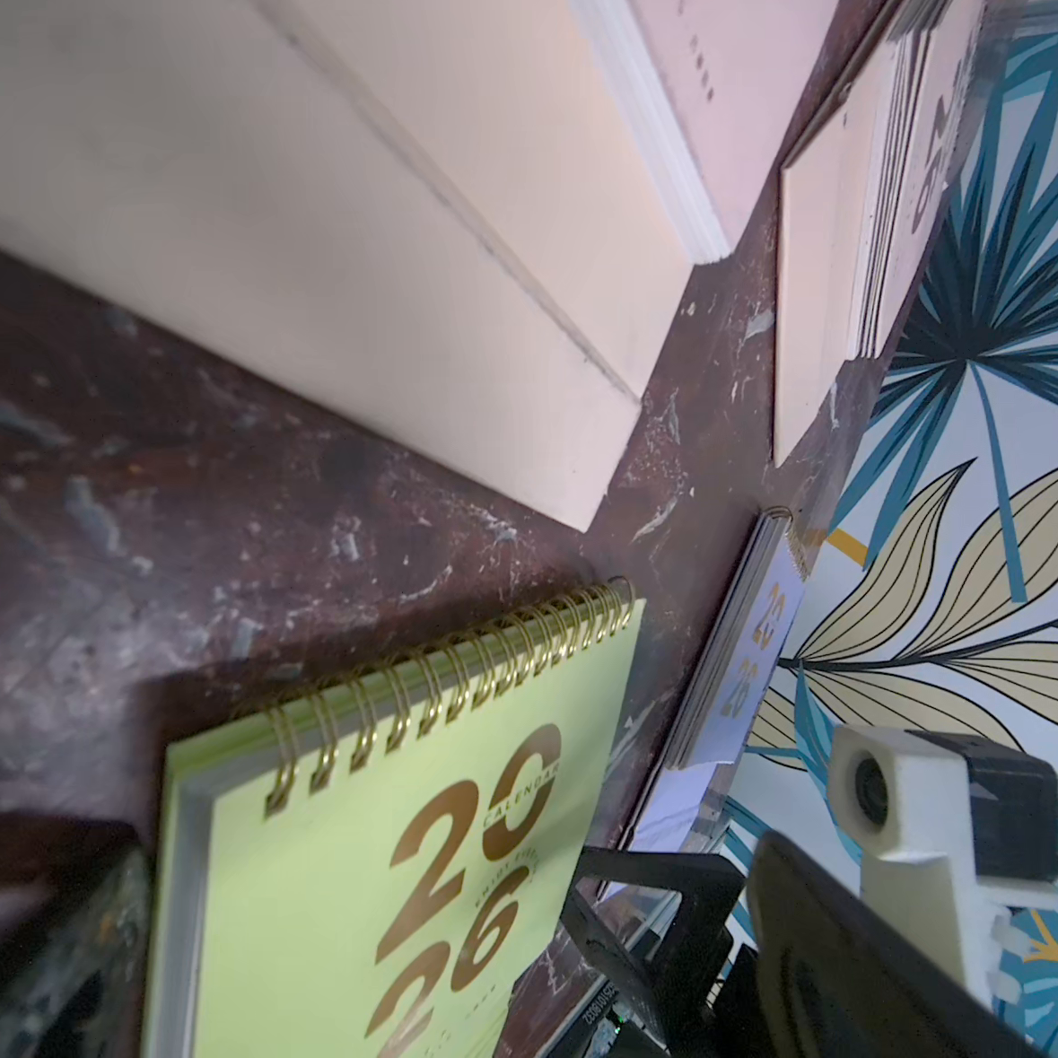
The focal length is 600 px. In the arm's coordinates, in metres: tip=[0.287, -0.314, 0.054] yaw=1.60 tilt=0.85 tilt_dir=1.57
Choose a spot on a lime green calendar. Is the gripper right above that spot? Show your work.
Lime green calendar: pixel (374, 820)
Where the gripper would land: (359, 781)
Offset right in the image ≈ 0.002 m
Offset up in the image ≈ -0.012 m
Image right, in the arm's axes = (cos(yaw), sin(yaw)) = (cos(1.60), sin(1.60)) = (-0.029, 1.000)
Image up, in the arm's axes = (-sin(yaw), cos(yaw)) = (-1.000, -0.029)
Move = offset right * image right + offset up * image up = 0.002 * (-0.029, 1.000) + (-0.012) * (-1.000, -0.029) = (0.012, 0.002) m
Target = tip + move = (0.287, -0.314) + (0.012, 0.002) = (0.299, -0.312) m
Length of the move = sqrt(0.012^2 + 0.002^2) = 0.012 m
Lined up (within 0.02 m)? 0.012 < 0.02, so yes
